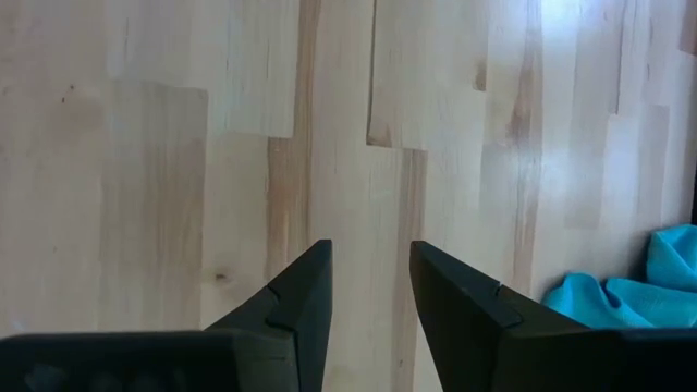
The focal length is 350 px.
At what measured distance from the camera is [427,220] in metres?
0.226

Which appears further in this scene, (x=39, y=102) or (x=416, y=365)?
(x=416, y=365)

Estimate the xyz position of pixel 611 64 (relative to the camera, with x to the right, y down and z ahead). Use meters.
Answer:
(0.217, -0.108, 0.287)

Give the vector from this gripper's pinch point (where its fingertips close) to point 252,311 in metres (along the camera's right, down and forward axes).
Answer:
(-0.027, 0.002, -0.047)

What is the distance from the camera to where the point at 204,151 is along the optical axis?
0.174 m

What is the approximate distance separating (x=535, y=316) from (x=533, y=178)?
0.740 feet

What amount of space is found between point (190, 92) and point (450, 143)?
156 mm

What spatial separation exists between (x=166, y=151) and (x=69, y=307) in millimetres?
81

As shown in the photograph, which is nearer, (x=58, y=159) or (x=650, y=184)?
(x=58, y=159)

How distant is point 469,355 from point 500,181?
20.2 centimetres

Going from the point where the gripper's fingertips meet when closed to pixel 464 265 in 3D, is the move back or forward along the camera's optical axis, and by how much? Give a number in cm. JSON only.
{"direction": "back", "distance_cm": 2.2}

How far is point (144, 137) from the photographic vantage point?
0.536 feet

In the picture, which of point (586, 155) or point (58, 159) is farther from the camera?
point (586, 155)

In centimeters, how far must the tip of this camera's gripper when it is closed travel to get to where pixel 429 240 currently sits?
12.6

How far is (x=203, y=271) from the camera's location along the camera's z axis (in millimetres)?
177

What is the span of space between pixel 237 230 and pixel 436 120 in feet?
0.450

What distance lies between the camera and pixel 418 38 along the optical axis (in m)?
0.216

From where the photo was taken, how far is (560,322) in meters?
0.061

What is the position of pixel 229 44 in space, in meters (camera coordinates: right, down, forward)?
(-0.059, -0.075, 0.175)

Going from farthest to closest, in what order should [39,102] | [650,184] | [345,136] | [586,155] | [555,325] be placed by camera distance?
[650,184], [586,155], [345,136], [39,102], [555,325]

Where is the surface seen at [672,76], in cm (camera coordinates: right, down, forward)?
(29.7, -10.9, 32.0)

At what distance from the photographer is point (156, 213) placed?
0.167m

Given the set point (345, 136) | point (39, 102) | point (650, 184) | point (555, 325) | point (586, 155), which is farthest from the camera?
point (650, 184)

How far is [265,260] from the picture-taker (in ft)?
0.617

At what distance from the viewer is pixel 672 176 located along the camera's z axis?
329 millimetres

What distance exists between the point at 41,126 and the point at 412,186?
18.6cm

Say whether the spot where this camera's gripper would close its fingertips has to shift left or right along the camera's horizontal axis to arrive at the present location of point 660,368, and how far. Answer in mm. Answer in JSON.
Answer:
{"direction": "right", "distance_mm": 21}
